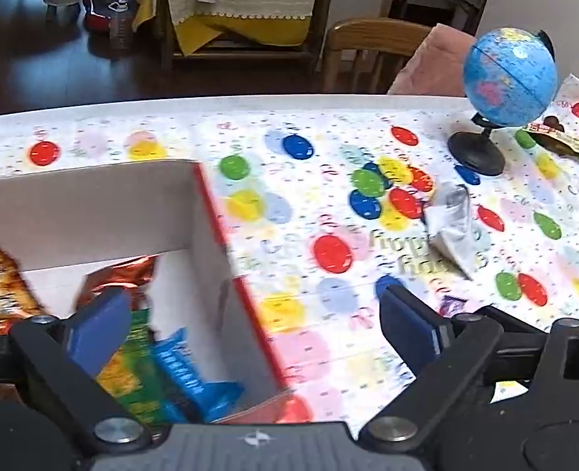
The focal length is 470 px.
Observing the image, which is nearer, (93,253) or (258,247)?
(93,253)

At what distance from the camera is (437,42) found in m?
0.963

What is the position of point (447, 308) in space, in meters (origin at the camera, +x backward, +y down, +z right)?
(-0.445, 0.074, 0.157)

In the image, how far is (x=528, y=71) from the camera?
511mm

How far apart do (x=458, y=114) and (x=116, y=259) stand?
0.609 m

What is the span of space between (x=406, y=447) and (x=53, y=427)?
1.97 inches

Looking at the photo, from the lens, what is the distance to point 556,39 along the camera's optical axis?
3.327 ft

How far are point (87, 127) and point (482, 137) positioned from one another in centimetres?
55.9

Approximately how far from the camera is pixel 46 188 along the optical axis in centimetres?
33.2

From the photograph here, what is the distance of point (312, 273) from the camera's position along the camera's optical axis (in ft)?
1.493

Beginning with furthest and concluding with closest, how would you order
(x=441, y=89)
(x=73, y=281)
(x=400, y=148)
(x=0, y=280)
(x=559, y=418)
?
(x=441, y=89) > (x=400, y=148) > (x=73, y=281) > (x=0, y=280) > (x=559, y=418)

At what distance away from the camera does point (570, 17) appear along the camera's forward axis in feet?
3.109

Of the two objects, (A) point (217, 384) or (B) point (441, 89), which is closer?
(A) point (217, 384)

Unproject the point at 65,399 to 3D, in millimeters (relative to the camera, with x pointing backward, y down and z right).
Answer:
(-67, 28, -36)

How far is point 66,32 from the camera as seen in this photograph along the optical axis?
7.398 ft

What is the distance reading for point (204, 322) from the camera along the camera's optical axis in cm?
39.1

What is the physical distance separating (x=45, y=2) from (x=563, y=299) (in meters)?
2.913

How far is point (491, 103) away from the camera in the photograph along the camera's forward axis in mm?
554

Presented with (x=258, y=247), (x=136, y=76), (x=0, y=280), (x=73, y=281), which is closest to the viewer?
(x=0, y=280)

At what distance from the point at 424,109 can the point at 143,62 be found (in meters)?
1.801

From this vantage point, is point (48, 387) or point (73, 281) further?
point (73, 281)

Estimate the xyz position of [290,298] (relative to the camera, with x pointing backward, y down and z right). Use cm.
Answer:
(-42.7, 5.8, 0.1)

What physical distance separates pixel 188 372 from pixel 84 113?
16.06 inches
